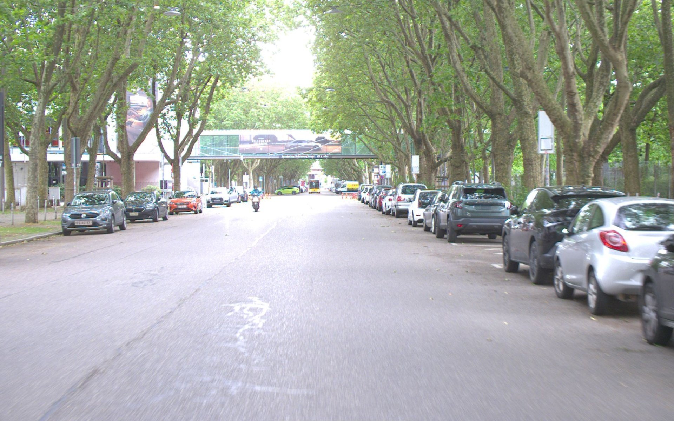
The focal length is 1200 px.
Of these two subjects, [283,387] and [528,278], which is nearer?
[283,387]

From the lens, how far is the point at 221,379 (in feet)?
32.2

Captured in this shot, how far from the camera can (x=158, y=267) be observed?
23.2 metres

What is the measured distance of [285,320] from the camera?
1419cm

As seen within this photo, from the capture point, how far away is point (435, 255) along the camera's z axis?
27.8 m

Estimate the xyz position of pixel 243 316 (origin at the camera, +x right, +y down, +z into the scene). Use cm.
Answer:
(-110, 132, 1457)

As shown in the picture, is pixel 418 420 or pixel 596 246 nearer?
pixel 418 420

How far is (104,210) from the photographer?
42.3 metres

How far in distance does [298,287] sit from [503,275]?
4.84m

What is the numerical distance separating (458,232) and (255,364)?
908 inches

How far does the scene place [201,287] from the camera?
18375 millimetres

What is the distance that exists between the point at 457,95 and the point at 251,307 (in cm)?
4177

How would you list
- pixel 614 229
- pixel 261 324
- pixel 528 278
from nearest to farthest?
pixel 261 324 → pixel 614 229 → pixel 528 278

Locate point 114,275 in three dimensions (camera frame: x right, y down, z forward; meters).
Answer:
(-3.88, 1.22, 21.22)

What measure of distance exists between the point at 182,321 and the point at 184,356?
2792 millimetres

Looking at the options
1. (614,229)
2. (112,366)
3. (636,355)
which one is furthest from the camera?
(614,229)

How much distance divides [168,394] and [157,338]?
131 inches

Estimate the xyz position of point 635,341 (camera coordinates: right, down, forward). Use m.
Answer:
(3.26, 1.45, 13.01)

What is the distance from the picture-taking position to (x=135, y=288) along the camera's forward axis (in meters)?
18.5

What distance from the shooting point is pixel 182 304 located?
15.9 metres

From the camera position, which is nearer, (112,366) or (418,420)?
(418,420)

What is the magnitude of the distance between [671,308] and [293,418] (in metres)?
5.19

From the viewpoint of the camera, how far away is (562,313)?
627 inches
